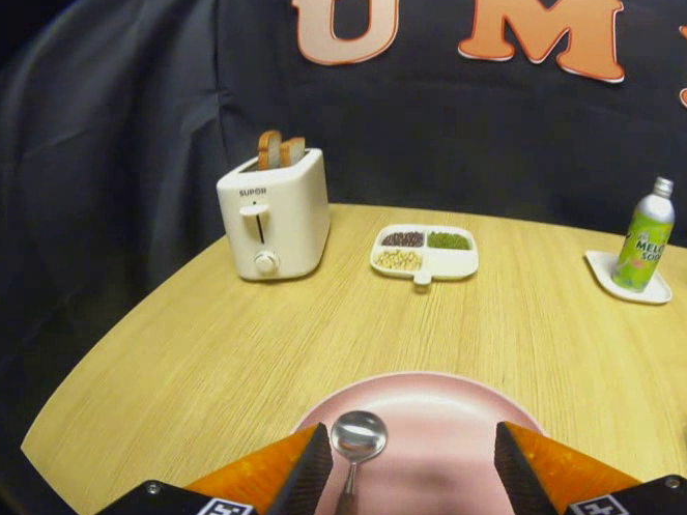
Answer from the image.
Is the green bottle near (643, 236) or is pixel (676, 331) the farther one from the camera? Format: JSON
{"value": "green bottle near (643, 236)"}
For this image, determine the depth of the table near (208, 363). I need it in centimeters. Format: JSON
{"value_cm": 34.3}
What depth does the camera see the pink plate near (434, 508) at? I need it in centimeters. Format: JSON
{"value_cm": 17.0}
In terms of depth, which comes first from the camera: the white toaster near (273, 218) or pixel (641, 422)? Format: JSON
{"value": "pixel (641, 422)"}
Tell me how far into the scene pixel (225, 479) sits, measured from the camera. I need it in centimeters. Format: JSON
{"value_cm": 8.9}
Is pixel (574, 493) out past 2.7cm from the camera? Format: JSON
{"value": true}
